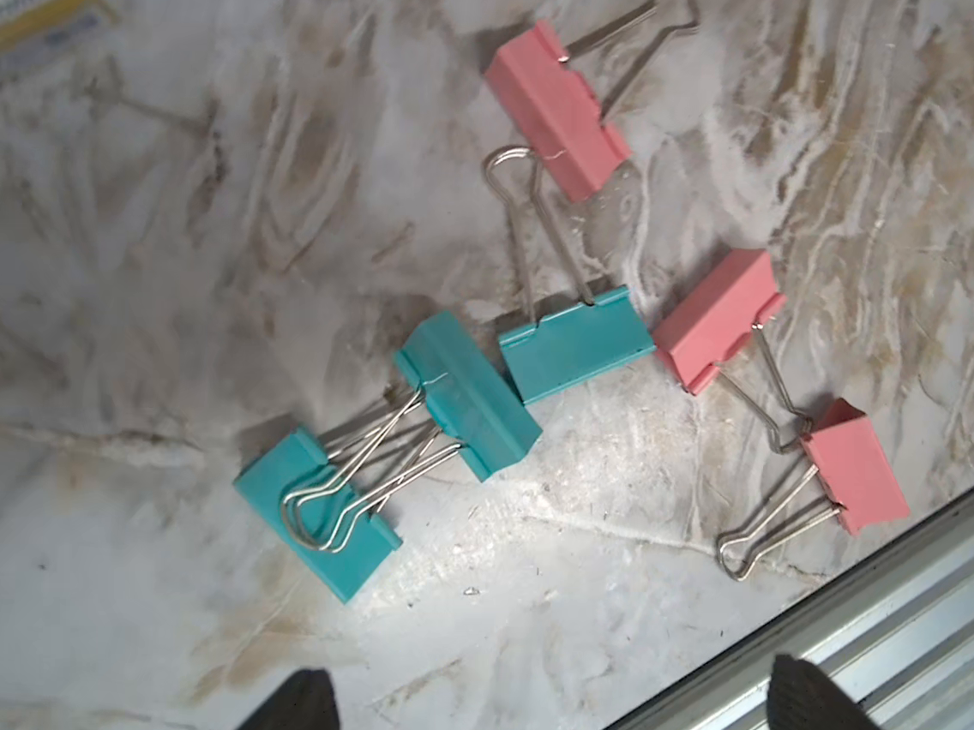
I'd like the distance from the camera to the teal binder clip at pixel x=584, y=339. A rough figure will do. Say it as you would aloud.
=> Twenty centimetres.
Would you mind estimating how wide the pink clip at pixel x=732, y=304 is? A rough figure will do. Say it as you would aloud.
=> Three centimetres.
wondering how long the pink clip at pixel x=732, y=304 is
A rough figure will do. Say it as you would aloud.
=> Five centimetres.
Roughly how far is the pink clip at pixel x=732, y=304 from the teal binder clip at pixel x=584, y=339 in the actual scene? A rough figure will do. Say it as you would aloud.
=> Six centimetres.
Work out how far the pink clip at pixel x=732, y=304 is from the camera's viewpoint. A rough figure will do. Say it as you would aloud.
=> Twenty-one centimetres.
